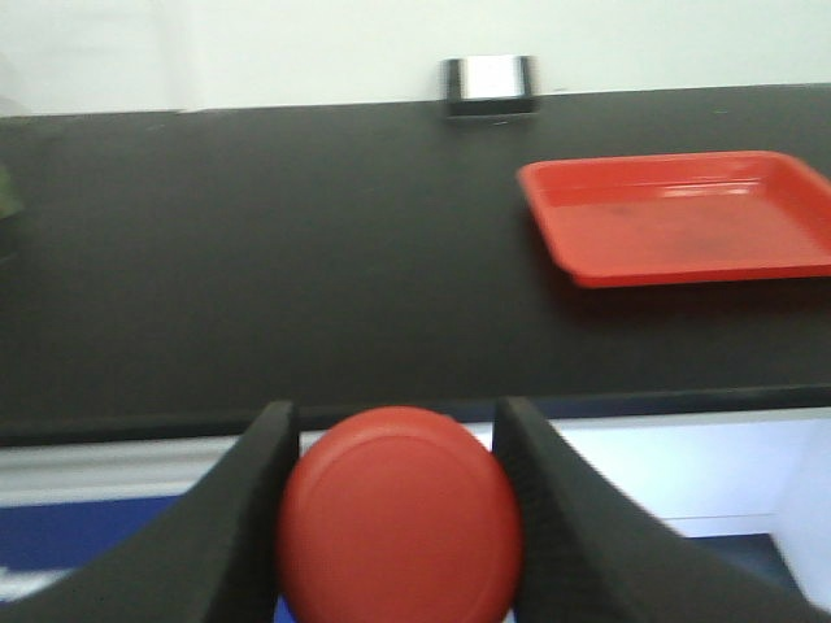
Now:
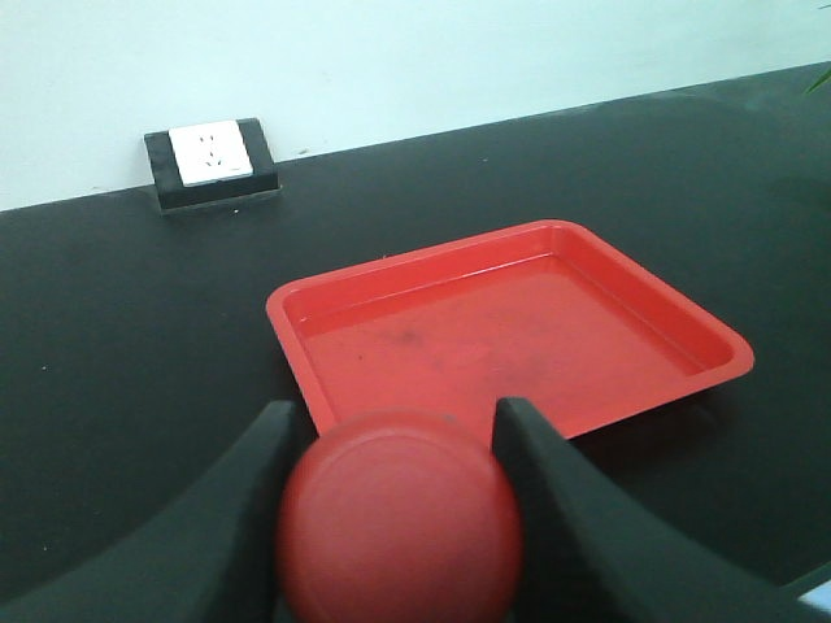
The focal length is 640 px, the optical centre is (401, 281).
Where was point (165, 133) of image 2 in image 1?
[461, 59]
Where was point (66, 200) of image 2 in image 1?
[379, 103]
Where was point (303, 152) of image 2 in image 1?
[560, 90]
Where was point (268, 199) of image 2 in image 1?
[525, 118]
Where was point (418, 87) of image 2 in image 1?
[674, 44]
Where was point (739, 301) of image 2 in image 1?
out of view
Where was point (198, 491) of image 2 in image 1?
on the gripper
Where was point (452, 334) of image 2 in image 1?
[661, 215]
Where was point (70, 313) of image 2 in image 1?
[383, 166]
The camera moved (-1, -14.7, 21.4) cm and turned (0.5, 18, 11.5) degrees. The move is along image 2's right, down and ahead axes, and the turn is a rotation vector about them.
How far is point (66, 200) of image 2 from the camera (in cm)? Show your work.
In image 1: (379, 103)
Lens distortion: small
Corrected for the turn = (379, 103) rotated by (-0.5, -18, -11.5) degrees = (132, 126)
Shift in y = 126 - 200 = -74 px
Pixels from centre = 126 - 281 = -155 px
Depth = (focal length * move down - pixels from centre * move ahead) / shift = (640 * (-14.7) - (-155) * 21.4) / (-74) = (-9408 - (-3317)) / (-74) = -6091 / (-74) = 82.3 cm
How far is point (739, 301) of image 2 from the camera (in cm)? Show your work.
In image 1: out of view, so can't triangulate
Depth by eye: about 59.7 cm
